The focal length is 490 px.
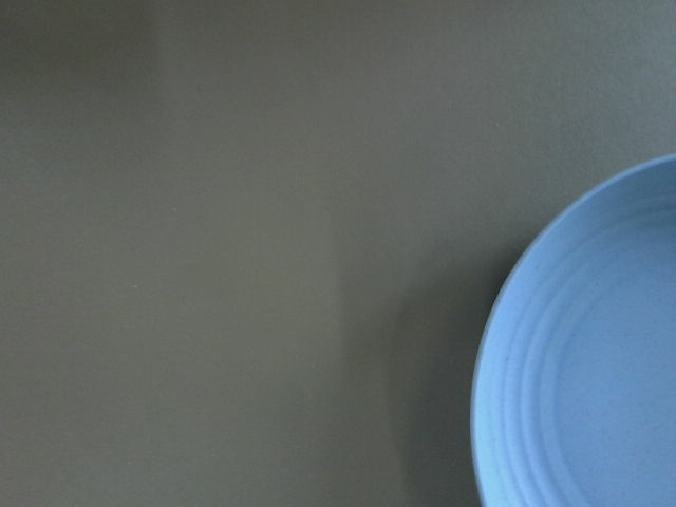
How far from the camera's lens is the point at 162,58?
0.780ft

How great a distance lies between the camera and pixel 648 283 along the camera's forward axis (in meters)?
0.230

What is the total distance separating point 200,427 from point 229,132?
0.452ft

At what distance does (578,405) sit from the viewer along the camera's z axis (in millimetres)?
224

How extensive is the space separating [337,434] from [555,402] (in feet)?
0.328

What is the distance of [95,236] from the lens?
0.230m

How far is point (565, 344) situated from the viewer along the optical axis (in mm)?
226

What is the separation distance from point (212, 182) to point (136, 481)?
140 mm

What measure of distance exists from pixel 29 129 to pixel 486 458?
0.842 feet

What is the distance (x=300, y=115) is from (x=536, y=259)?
127 millimetres

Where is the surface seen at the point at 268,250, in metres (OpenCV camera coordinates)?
(-0.033, -0.003, 0.231)

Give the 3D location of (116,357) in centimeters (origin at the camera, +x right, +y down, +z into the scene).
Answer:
(-10.2, 4.6, 22.5)

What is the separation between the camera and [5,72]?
0.774 feet

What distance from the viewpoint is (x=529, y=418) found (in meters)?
0.221

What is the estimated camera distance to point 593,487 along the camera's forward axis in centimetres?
22.0

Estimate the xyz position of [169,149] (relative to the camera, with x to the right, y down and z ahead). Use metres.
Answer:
(-0.080, -0.051, 0.234)

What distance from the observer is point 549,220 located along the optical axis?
0.235 meters

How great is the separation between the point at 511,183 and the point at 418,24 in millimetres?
90
